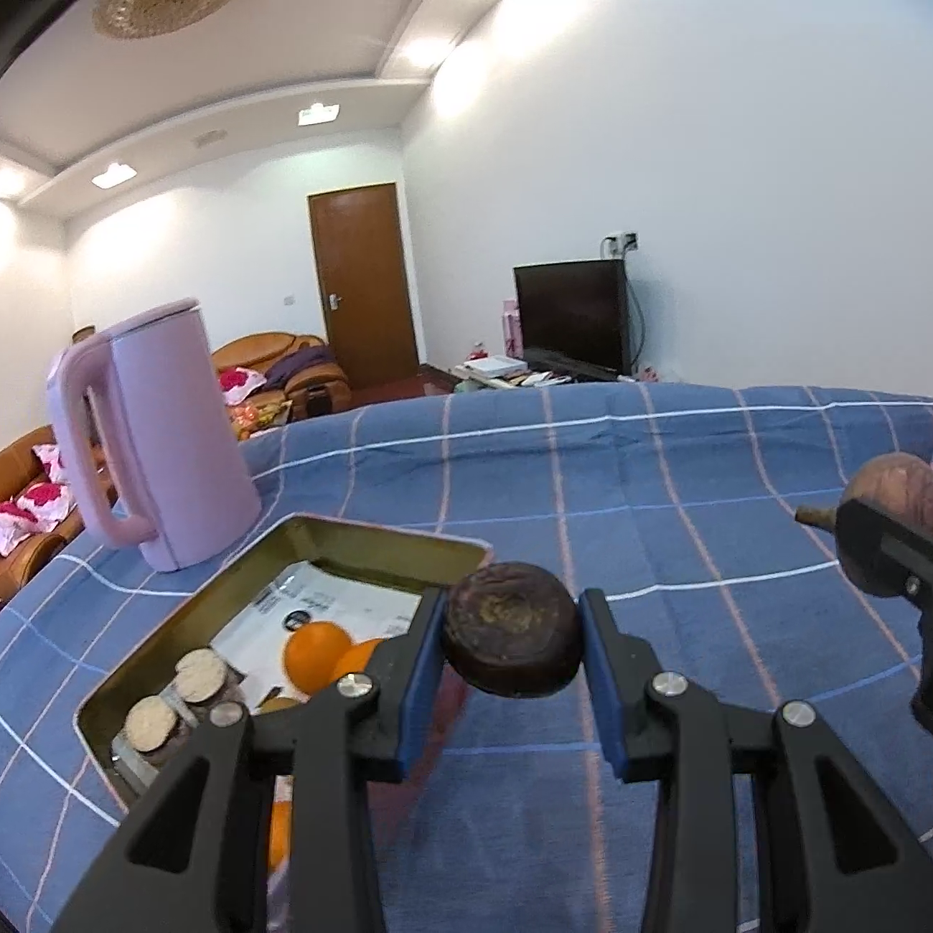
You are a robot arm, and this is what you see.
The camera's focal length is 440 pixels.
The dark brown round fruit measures 34 millimetres across.
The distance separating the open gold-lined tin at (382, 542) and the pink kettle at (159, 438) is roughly 215 millimetres.
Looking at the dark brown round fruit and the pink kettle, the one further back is the pink kettle.
